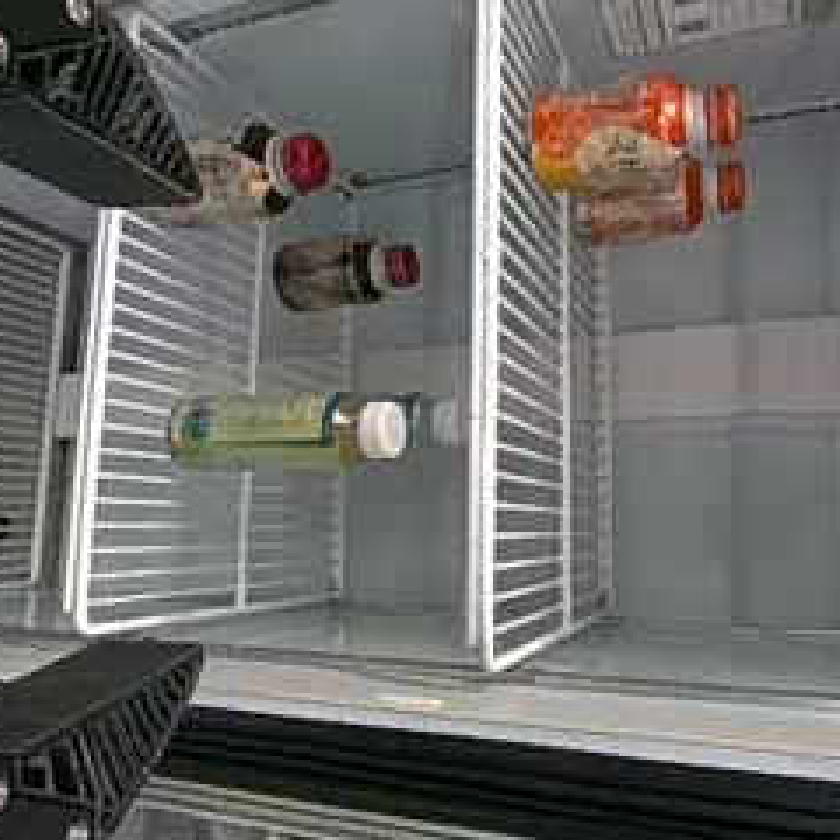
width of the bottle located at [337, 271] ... 61mm
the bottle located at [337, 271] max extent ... 131mm
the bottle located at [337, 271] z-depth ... 668mm
